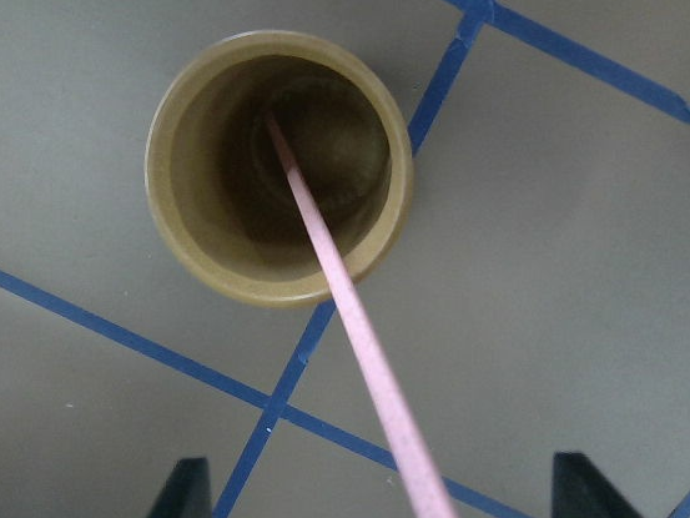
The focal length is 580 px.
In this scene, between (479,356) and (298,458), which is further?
(298,458)

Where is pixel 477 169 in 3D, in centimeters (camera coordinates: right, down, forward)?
(6.5, -4.4, 28.8)

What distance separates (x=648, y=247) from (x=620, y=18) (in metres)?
0.110

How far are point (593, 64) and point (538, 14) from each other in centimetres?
3.5

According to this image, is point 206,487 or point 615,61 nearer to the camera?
point 206,487

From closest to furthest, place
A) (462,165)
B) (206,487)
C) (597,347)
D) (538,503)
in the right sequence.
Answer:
(206,487) < (462,165) < (597,347) < (538,503)

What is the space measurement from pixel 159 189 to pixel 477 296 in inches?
7.29

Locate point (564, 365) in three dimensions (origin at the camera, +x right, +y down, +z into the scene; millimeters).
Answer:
(117, 57, 312)

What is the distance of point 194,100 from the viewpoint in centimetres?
17.4

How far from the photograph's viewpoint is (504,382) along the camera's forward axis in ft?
1.043

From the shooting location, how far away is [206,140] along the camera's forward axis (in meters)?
0.211

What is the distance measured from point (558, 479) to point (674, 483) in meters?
0.238

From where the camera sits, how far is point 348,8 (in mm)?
272

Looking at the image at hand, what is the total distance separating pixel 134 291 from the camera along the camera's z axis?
32.0 cm

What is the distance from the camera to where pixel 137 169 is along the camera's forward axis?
0.301 meters

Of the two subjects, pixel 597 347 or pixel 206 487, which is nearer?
pixel 206 487

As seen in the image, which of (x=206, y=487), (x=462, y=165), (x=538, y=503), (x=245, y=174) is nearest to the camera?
(x=206, y=487)

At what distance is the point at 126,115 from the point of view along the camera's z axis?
29.4cm

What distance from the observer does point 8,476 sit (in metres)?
0.361

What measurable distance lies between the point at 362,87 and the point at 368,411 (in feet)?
0.697

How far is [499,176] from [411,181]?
0.434 ft

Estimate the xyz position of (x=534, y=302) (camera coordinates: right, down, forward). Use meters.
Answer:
(0.099, 0.023, 0.304)

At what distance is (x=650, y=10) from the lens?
0.263 m
